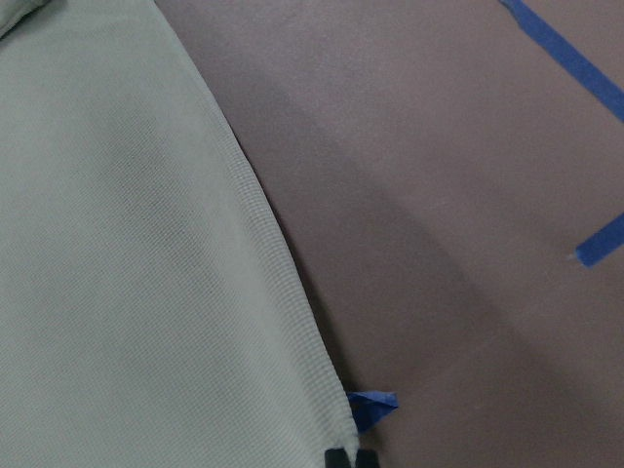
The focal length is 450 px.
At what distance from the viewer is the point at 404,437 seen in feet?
0.656

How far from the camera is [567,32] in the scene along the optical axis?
21.5 cm

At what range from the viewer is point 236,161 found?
24.6 cm

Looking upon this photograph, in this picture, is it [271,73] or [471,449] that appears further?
[271,73]

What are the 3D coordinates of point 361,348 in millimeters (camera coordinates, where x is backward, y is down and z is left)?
(-212, 55, -23)

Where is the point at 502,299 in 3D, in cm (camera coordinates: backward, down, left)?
(-20.0, 3.0, -8.4)

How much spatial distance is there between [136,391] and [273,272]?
0.101m

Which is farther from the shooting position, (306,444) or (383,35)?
(383,35)

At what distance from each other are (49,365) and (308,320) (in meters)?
0.162

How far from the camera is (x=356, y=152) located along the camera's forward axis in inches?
9.10

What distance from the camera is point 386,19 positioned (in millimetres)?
241

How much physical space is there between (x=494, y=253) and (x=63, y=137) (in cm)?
25.9

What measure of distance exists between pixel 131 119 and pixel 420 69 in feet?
0.557

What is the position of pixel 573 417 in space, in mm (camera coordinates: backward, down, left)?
(-185, 76, -107)

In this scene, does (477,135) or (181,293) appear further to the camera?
(181,293)

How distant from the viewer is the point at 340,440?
16.6 cm

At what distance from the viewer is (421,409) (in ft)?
0.657

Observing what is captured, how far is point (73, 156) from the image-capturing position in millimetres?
277

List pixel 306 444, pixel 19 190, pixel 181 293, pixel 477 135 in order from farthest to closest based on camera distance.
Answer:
pixel 19 190 → pixel 181 293 → pixel 477 135 → pixel 306 444

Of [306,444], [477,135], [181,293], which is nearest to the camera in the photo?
[306,444]

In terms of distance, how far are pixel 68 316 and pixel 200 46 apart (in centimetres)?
17.5

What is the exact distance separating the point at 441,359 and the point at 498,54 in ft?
0.492

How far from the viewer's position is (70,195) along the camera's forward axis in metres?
0.271
